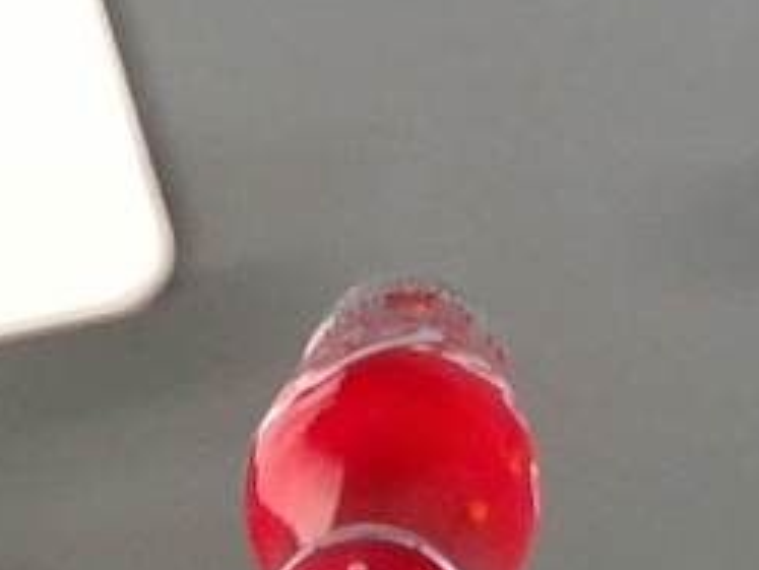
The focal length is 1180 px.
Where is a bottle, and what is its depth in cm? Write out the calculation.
Position in the image: (394, 477)
Opposite edges: (251, 547), (528, 547)
Size in pixels = 528 - 251 = 277 px
Physical size ≈ 4.4 cm
Depth = focal length * physical size / size in pixels = 1180 * 4.4 / 277 = 18.7 cm
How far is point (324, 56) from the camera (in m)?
0.482
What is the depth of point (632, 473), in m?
0.554
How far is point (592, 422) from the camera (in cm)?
54.4
